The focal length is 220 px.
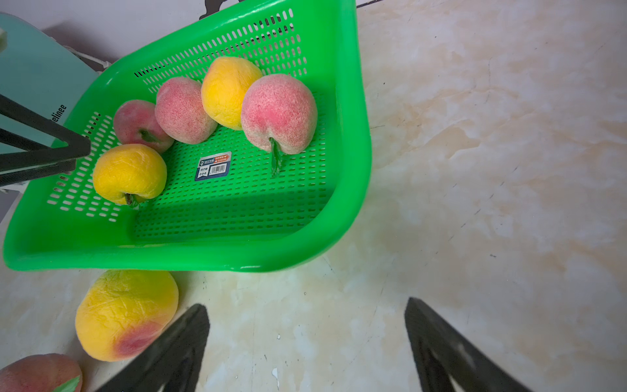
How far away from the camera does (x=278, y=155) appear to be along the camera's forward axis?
0.822 ft

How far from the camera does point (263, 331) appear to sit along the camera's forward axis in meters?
0.202

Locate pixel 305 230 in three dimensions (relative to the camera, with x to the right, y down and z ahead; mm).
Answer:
(-1, 22, 129)

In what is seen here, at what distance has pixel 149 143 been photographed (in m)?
0.313

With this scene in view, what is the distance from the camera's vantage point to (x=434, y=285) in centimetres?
17.1

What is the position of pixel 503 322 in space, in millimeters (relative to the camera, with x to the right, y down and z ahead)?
(135, 84, 150)

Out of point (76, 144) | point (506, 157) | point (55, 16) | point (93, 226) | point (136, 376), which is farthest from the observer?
point (55, 16)

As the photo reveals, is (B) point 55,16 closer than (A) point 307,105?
No

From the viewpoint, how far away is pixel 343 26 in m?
0.173

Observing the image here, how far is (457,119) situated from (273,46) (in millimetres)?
218

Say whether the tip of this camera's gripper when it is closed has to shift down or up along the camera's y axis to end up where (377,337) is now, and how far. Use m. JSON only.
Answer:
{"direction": "down", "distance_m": 0.057}

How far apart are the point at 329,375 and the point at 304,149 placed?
19.3 cm

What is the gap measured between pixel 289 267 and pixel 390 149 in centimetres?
16.1

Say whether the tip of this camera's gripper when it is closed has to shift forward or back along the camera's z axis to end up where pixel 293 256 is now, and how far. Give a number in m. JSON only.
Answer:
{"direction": "forward", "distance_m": 0.031}

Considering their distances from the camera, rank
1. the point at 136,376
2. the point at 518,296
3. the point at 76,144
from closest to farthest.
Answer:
the point at 136,376
the point at 518,296
the point at 76,144

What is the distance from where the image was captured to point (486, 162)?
0.191m

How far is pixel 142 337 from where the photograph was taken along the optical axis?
198mm

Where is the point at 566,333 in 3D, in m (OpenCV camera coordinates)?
(0.165, 0.085, 0.139)

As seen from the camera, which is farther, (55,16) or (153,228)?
(55,16)

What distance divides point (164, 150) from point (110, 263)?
0.210 meters

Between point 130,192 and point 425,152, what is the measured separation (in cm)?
34.6

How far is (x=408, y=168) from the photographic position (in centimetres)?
21.3

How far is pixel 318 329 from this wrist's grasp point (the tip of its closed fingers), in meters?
0.110

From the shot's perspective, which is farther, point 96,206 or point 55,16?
point 55,16

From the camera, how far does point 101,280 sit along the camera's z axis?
0.201 meters

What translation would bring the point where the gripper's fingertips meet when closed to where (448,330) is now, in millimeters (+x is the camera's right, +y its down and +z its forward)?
(48, -6, -20)

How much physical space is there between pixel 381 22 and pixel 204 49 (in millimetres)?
240
